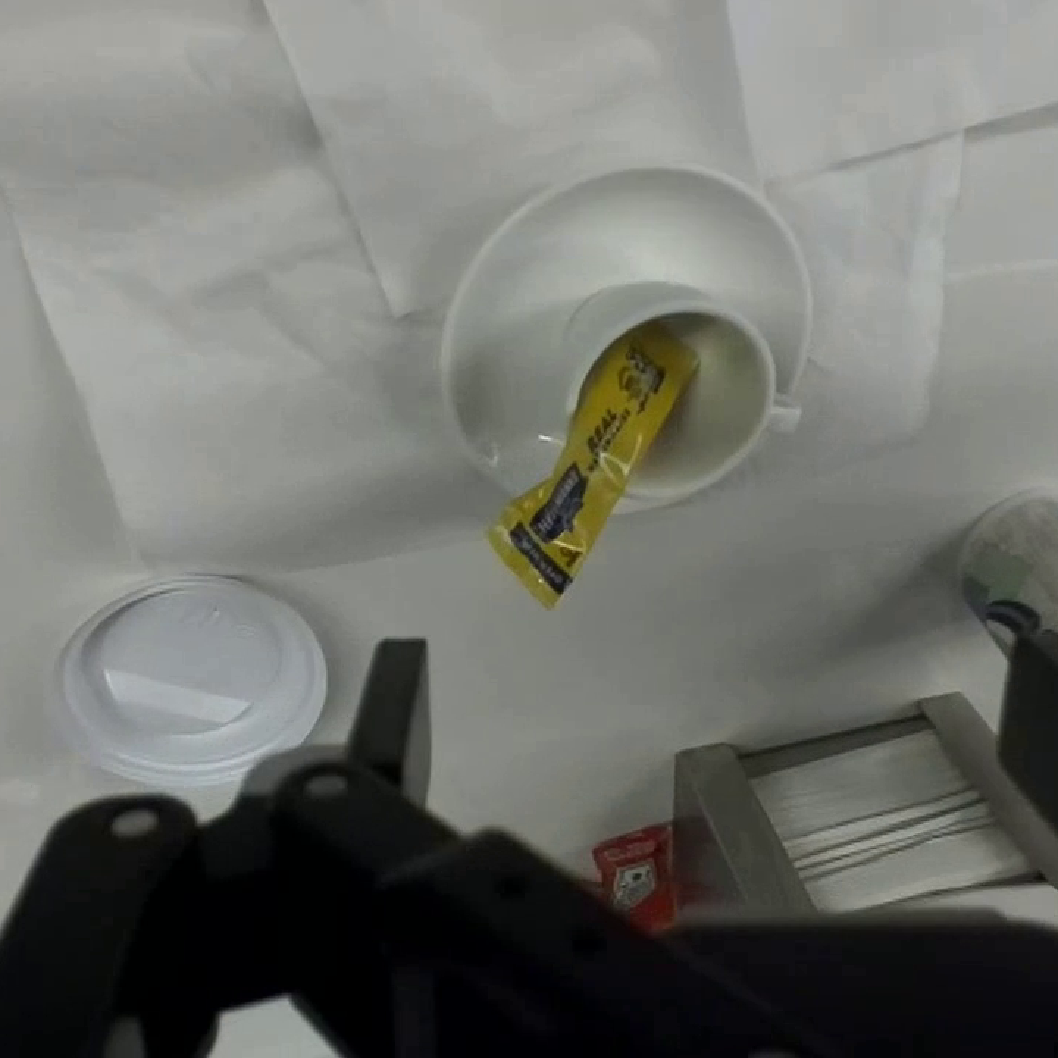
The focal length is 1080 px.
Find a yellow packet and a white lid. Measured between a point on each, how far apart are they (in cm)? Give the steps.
Yellow packet: pixel (548, 526), depth ≈ 28.9 cm
White lid: pixel (196, 656), depth ≈ 38.7 cm
Offset across the image ≈ 13.2 cm
Depth offset = 38.7 − 28.9 = 9.8 cm
Straight-line distance = √(offset across the image² + depth offset²) = √(13.2² + 9.8²) = 16.4 cm
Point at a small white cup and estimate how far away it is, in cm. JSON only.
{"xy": [731, 406], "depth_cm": 32.9}
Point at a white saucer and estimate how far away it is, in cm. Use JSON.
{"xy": [634, 225], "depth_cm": 32.3}
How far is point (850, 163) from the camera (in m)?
0.335
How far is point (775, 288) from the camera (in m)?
0.343
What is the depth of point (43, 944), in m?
0.091
